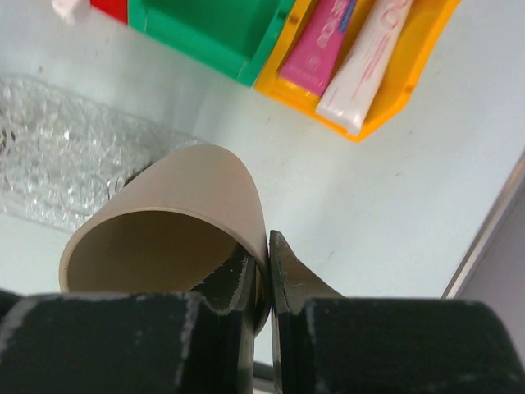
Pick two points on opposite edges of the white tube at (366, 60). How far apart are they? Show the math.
True size ≈ 3.8 cm
Edge pixels: (349, 53), (386, 69)
Apparent size = √((386 - 349)² + (69 - 53)²) = 40 px
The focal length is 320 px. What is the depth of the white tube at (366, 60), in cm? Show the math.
Distance = focal length · true size / apparent size = 320 · 3.8 / 40 = 30.4 cm
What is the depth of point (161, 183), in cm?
11.6
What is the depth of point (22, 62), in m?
0.306
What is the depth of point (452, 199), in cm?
38.6
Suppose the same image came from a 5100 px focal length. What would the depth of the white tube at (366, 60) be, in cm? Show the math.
Distance = focal length · true size / apparent size = 5100 · 3.8 / 40 = 484.5 cm
